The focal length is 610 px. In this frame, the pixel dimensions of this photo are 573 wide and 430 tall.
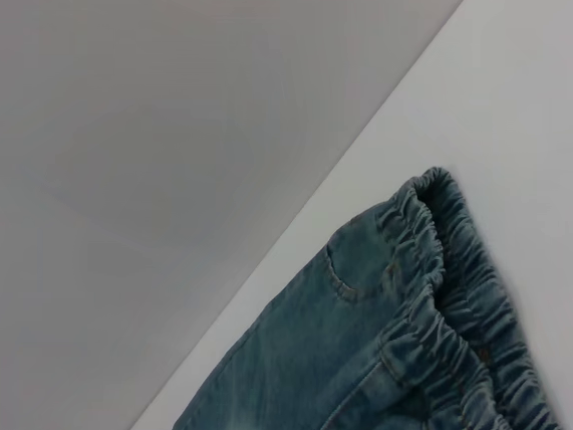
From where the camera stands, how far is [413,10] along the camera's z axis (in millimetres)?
447

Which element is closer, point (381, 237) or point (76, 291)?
point (381, 237)

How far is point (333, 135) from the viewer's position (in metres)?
0.52

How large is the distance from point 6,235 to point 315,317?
0.30 meters

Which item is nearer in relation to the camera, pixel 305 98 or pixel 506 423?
pixel 506 423

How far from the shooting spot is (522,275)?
301mm

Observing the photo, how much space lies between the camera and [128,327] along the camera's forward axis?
0.67 metres

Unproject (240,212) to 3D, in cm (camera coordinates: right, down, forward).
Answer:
(-4.3, -0.2, 56.5)

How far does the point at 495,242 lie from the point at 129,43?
0.936 ft

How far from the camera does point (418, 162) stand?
418 millimetres

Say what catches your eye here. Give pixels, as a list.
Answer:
- puckered band [461,292]

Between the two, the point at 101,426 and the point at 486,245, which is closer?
the point at 486,245

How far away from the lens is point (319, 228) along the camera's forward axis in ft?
1.71

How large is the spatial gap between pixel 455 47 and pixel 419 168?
0.09m

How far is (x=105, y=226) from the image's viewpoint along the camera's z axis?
56.1 centimetres

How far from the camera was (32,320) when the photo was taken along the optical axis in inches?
25.41

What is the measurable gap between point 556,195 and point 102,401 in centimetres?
64.5

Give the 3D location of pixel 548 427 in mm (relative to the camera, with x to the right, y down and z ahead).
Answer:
(108, 88, 253)
